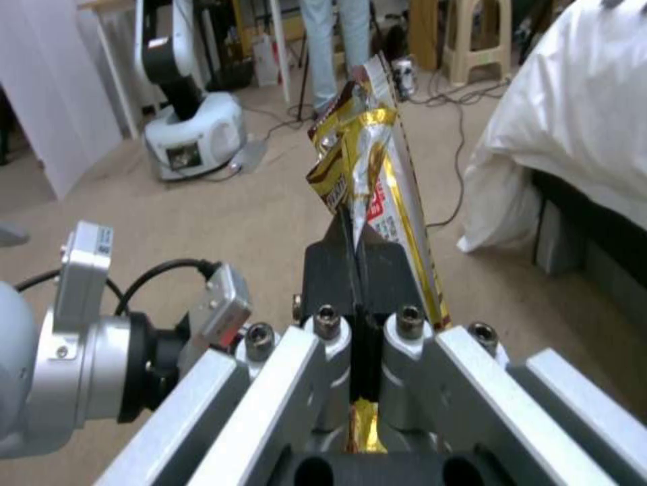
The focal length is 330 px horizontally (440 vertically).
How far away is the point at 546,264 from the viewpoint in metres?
0.867

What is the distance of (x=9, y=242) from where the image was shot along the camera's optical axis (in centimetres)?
154.9

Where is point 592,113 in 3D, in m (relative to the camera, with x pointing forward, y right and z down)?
(0.542, 0.450, -0.165)

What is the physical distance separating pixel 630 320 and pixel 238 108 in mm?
1689

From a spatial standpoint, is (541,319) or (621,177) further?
(541,319)

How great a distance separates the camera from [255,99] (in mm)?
2584

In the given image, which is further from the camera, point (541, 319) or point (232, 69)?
point (232, 69)

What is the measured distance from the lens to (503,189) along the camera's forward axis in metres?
0.850

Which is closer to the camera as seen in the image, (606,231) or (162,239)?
(606,231)

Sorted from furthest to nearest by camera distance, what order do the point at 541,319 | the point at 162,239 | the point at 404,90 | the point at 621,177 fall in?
the point at 404,90
the point at 162,239
the point at 541,319
the point at 621,177

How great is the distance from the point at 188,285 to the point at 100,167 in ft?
5.215

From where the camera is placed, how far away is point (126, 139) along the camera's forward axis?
8.290 feet

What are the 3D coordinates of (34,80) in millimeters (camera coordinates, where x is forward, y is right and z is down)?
(1803, -1632, -685)

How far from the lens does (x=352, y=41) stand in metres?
1.794

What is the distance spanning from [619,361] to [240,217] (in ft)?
4.033

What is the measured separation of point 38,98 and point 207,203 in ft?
4.006

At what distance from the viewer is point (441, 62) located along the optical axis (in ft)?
7.410

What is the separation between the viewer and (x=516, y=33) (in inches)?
91.04

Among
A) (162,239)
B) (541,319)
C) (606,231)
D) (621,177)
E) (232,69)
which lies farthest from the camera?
(232,69)

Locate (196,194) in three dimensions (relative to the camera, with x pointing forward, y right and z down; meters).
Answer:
(1.600, -0.634, -0.182)

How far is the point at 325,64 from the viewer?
177.6 cm

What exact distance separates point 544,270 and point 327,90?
4.311 ft

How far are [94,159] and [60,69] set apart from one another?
0.438 metres
